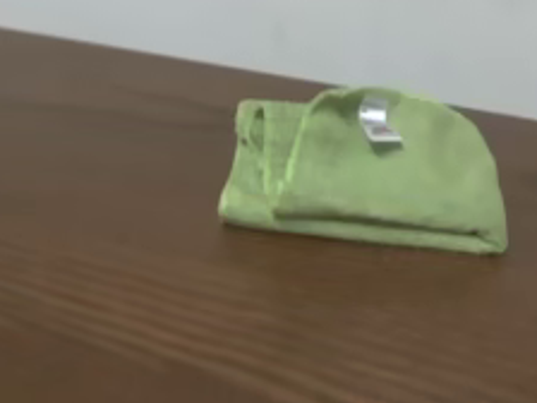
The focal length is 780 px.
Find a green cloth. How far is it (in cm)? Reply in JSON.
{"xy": [408, 193], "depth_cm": 45.2}
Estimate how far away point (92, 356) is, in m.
0.359
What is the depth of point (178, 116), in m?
0.588
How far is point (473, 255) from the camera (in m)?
0.446
